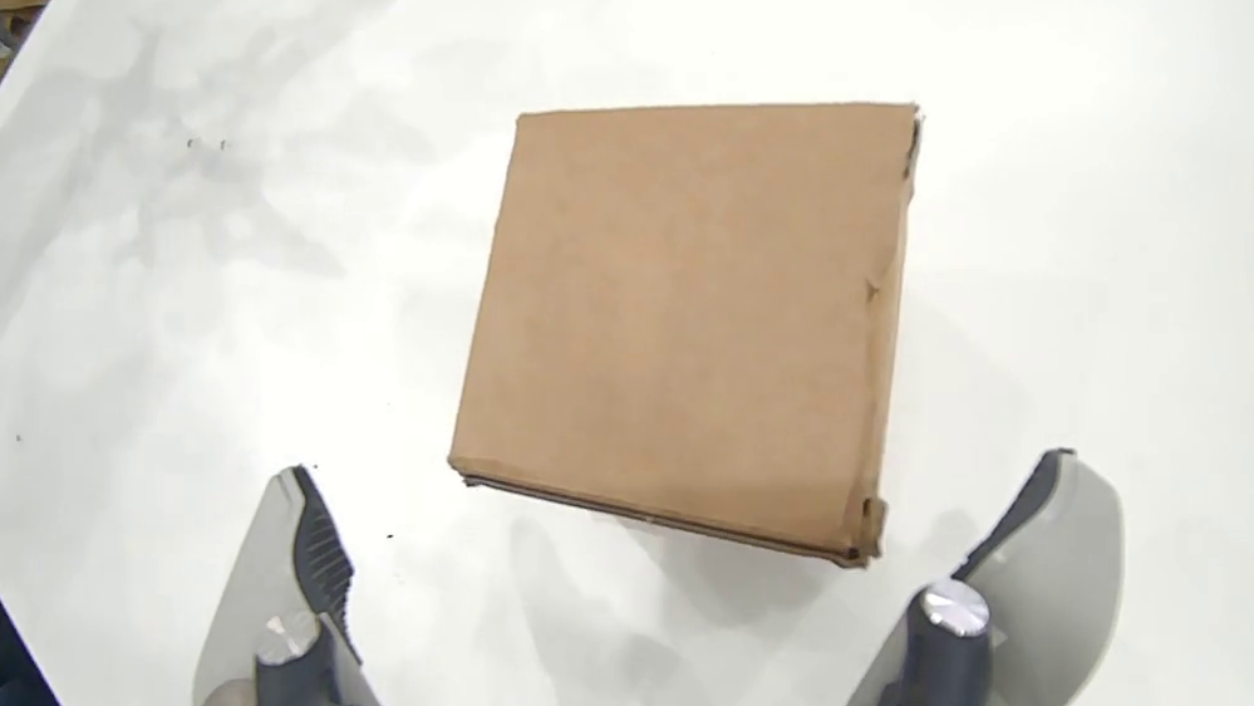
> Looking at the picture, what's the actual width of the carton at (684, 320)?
roughly 8.4 cm
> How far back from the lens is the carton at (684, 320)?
roughly 11.5 cm
